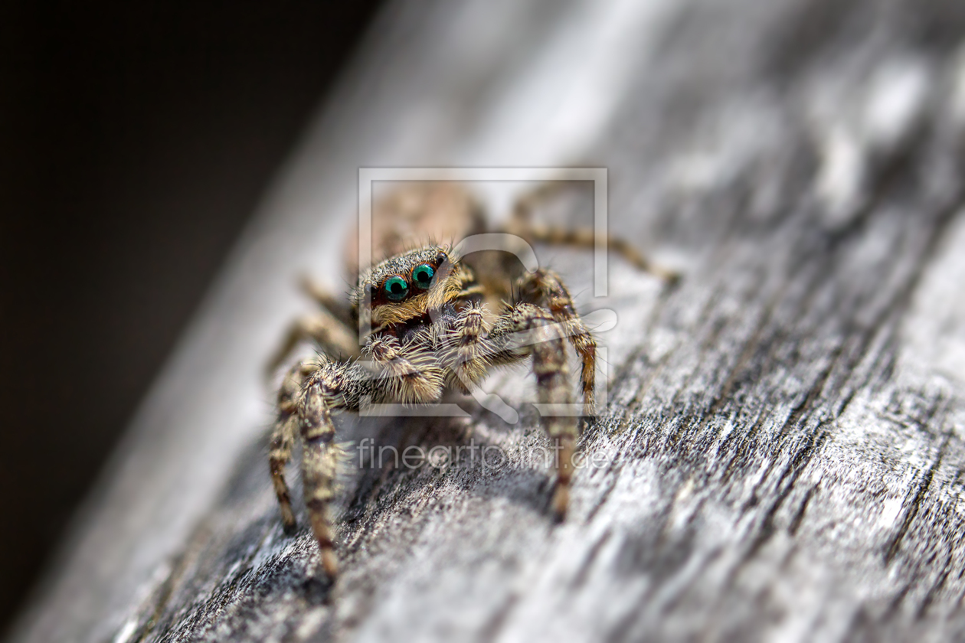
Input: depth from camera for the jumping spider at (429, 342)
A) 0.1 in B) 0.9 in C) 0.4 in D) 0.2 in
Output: B)
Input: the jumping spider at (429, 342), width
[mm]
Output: 11 mm
